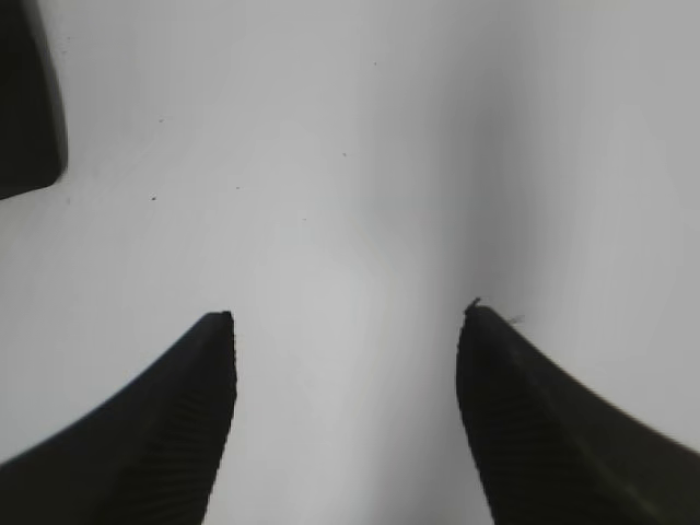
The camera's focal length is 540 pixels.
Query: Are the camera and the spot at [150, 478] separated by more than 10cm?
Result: no
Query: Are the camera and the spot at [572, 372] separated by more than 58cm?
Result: no
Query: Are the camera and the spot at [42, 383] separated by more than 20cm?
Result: yes
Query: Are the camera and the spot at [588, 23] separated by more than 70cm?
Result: no
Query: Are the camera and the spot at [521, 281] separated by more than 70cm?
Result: no
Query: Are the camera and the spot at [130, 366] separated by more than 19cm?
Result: yes
